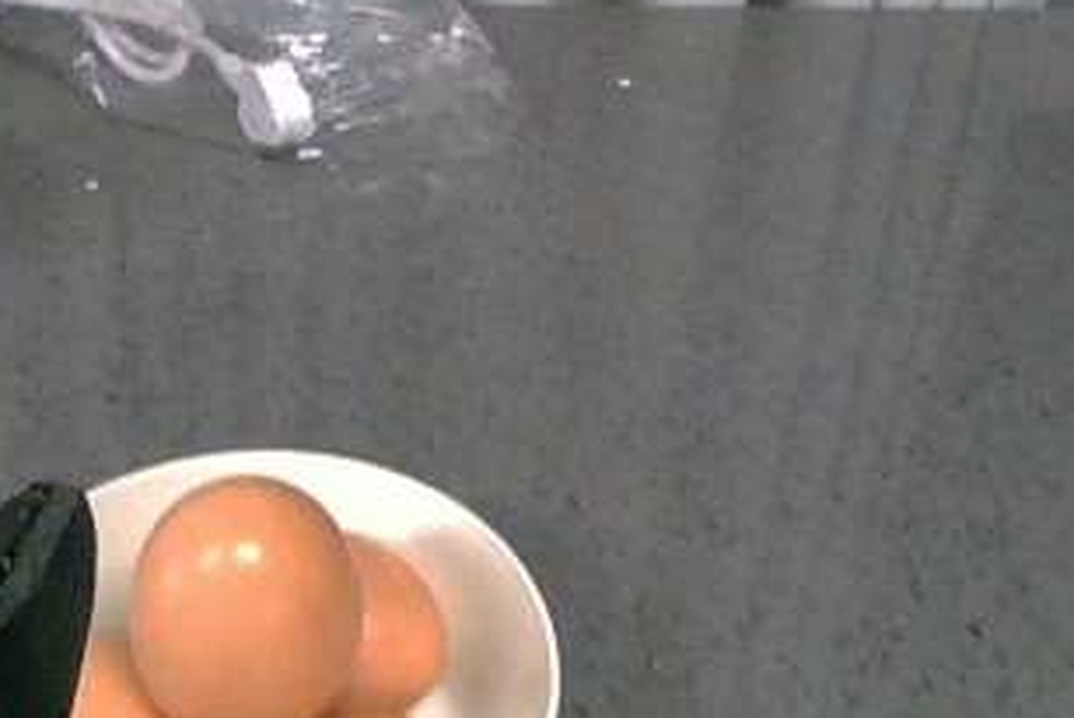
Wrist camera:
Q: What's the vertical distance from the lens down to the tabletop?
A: 26.0 cm
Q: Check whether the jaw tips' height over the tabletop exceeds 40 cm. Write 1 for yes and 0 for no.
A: 0
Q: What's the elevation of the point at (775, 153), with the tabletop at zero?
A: 0.0 cm
